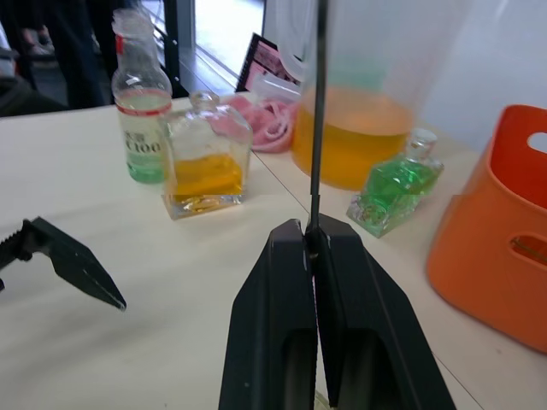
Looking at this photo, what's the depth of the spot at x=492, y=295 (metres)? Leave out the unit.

0.305

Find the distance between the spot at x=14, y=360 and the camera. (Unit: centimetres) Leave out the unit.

25.4

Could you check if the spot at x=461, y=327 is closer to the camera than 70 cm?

Yep

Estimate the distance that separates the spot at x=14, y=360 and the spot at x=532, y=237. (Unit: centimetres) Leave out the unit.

42.4

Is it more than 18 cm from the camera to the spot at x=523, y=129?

Yep

